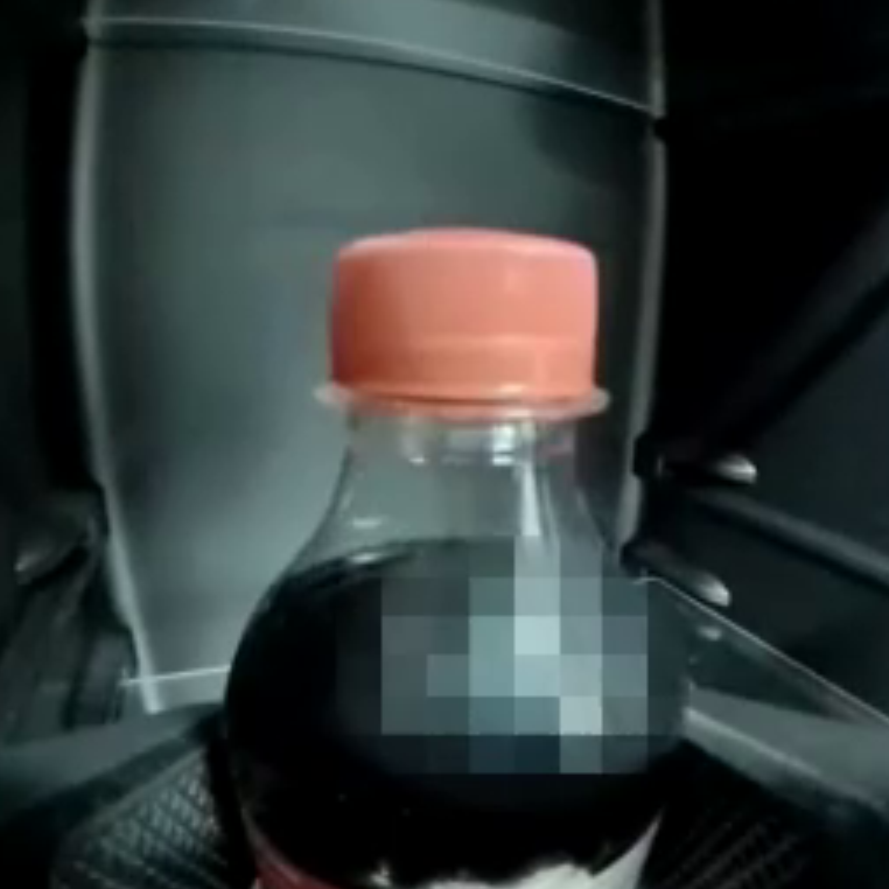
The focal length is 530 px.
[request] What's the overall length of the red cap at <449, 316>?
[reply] Estimated 4.2 centimetres.
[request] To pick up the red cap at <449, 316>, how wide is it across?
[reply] Just about 2.6 centimetres.
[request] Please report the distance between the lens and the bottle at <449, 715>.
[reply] About 7.5 centimetres from the camera.
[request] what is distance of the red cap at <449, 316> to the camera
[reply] It's 7.5 centimetres away.
